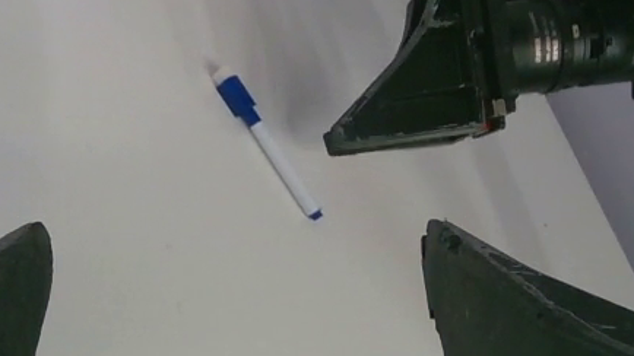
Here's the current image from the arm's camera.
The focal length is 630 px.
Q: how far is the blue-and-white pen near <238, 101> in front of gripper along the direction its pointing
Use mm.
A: 200 mm
